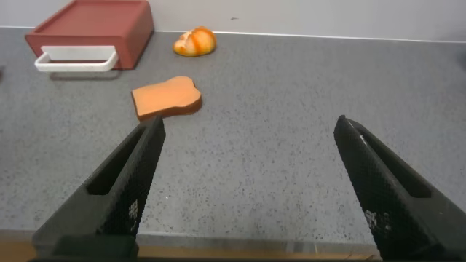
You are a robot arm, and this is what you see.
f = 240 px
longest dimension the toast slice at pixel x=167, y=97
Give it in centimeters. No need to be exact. It's about 12 cm long.
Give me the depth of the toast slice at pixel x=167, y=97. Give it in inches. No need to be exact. I'd estimate 17 in.
